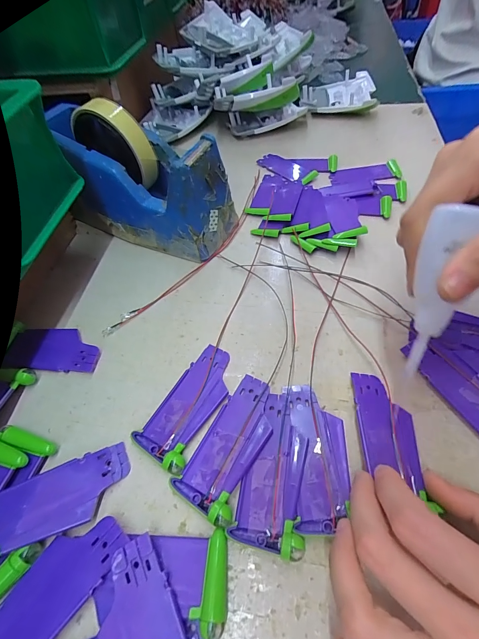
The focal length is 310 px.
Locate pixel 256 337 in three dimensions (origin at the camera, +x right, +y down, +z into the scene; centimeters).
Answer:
(1.4, 1.5, 25.3)

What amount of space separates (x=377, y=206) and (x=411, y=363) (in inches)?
8.37

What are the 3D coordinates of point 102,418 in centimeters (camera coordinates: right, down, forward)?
(-10.1, 7.3, 22.4)

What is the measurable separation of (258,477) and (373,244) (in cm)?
23.7

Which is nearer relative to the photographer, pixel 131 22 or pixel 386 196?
pixel 386 196

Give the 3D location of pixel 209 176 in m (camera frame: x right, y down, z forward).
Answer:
(-0.026, -0.124, 0.266)

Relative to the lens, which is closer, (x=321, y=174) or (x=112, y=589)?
(x=112, y=589)

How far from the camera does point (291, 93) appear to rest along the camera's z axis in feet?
1.268

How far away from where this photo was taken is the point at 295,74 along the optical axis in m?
0.464

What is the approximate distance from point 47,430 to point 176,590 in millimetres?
137

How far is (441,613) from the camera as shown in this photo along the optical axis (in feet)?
0.377

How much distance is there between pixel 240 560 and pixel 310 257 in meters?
0.244

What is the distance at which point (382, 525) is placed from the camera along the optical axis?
0.138m

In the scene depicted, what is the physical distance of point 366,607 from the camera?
0.119 m

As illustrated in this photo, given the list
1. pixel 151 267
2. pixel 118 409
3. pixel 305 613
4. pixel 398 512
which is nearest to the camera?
pixel 398 512

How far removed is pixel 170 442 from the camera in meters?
0.206

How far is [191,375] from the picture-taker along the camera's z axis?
23.4 cm

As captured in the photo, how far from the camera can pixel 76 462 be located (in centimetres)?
19.9

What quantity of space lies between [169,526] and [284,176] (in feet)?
1.194

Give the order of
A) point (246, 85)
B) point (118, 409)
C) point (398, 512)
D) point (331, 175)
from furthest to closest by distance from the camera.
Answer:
point (246, 85), point (331, 175), point (118, 409), point (398, 512)

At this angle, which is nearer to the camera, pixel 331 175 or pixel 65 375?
pixel 65 375

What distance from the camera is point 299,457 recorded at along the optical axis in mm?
196

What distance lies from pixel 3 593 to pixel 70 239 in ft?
0.988
